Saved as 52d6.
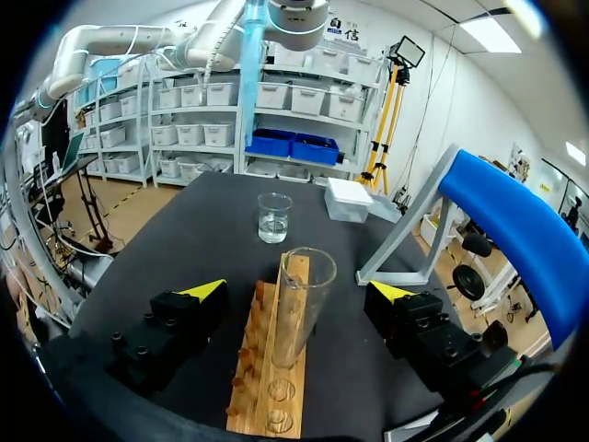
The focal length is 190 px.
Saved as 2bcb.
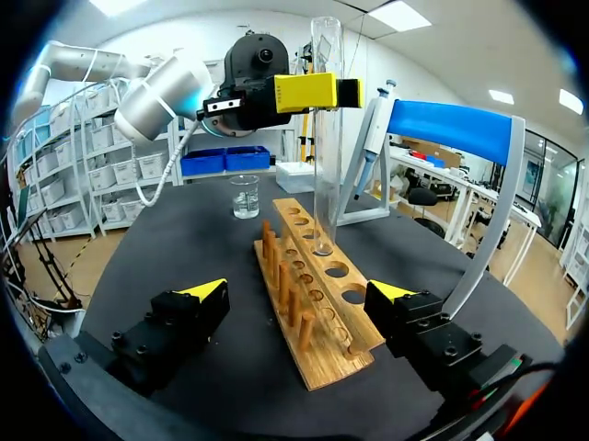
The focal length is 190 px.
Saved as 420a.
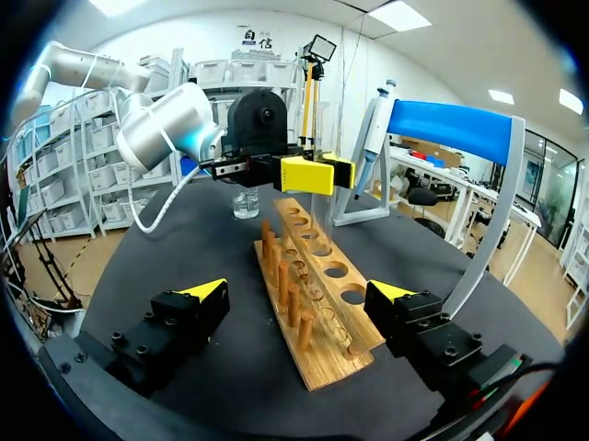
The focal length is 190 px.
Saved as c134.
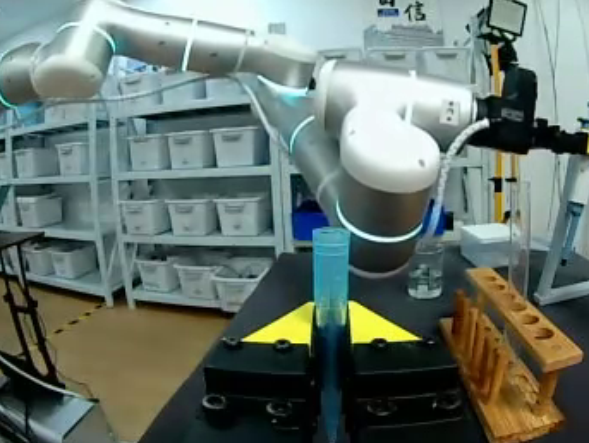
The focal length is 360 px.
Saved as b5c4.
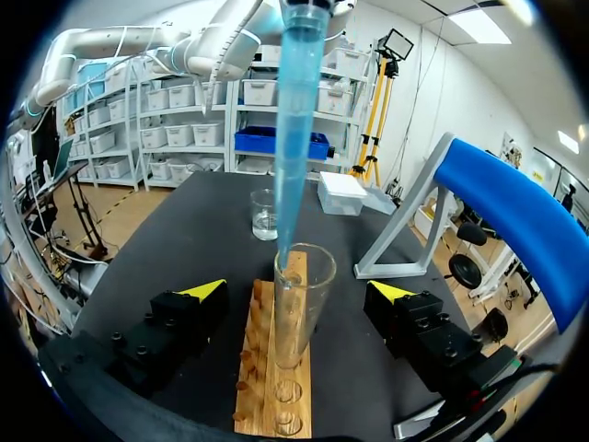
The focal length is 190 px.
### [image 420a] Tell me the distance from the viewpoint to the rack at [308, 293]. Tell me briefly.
0.2 m, roughly.

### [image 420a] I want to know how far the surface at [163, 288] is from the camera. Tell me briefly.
It's roughly 0.2 m from the lens.

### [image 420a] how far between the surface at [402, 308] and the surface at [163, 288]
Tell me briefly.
approx 0.3 m

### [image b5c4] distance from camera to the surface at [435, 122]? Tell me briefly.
1.9 m from the camera.

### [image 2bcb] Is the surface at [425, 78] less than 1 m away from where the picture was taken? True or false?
False

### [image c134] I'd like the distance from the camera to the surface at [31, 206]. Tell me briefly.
Roughly 2.5 m from the viewpoint.

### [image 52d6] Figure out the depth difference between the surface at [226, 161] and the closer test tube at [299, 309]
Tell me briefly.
It's 1.9 m farther away.

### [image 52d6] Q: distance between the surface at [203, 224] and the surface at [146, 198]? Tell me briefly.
Around 2.0 m, point to point.

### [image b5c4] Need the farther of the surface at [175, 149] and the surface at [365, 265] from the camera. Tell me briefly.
The surface at [175, 149] is further away.

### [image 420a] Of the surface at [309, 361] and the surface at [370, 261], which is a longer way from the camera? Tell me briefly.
The surface at [370, 261], by depth.

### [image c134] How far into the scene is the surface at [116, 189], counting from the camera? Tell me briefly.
Estimated at 2.3 m.

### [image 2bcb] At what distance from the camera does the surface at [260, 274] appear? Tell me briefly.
Close to 0.3 m.

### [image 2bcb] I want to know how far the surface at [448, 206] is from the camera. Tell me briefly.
2.7 m, roughly.

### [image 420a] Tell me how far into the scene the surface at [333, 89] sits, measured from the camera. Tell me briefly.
Close to 2.2 m.

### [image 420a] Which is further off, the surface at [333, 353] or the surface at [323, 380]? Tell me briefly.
The surface at [333, 353], it's more distant.

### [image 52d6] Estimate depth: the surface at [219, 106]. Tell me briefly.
Approximately 1.5 m.

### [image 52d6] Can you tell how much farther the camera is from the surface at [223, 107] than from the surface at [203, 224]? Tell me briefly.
The surface at [223, 107] is farther by 1.1 m.

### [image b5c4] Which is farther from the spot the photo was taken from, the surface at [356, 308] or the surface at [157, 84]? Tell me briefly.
Looks like the surface at [157, 84].

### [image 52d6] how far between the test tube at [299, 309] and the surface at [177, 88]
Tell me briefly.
I get 2.3 m.

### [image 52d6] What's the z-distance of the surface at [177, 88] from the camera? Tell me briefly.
I'd say 1.4 m.

